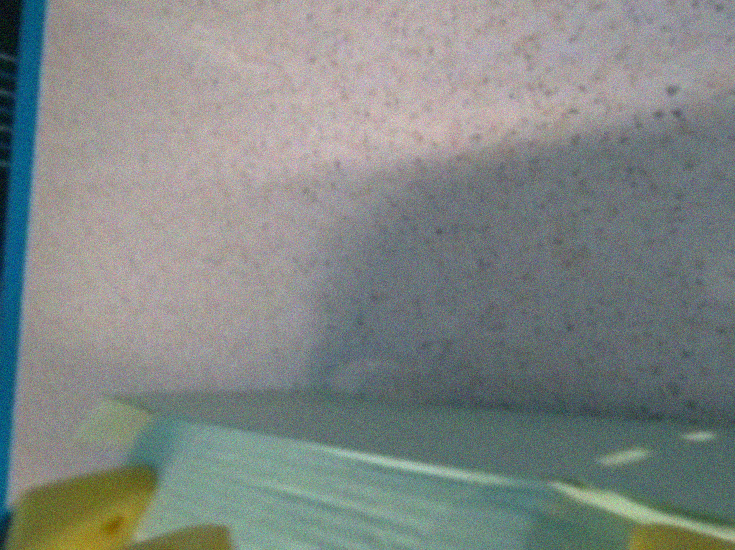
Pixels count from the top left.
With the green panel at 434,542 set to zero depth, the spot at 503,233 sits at sixteen centimetres.
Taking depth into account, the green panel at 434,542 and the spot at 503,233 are eighteen centimetres apart.
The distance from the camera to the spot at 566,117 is twenty-five centimetres.
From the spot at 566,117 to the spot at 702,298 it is nine centimetres.
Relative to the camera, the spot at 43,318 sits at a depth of fifty-nine centimetres.
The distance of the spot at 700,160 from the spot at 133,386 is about forty centimetres.
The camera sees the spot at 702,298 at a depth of twenty centimetres.
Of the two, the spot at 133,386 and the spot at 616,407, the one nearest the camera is the spot at 616,407.
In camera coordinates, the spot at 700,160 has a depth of twenty-one centimetres.
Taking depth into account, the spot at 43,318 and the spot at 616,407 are fifty-four centimetres apart.
